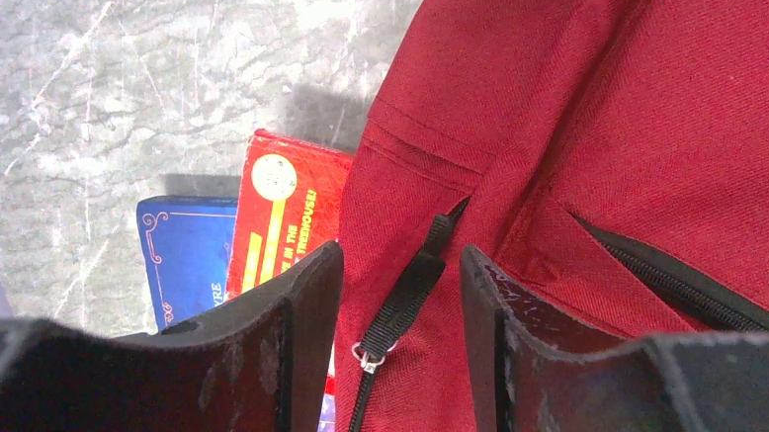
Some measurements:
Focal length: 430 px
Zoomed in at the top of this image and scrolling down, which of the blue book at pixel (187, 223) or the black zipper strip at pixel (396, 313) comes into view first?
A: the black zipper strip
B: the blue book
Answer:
B
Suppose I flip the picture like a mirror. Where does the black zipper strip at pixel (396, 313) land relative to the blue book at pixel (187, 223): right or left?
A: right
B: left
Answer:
B
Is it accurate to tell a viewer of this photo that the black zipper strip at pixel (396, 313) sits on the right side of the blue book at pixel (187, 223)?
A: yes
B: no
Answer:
A
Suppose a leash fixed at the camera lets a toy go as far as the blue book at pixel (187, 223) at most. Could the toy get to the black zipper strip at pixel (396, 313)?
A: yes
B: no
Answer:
A
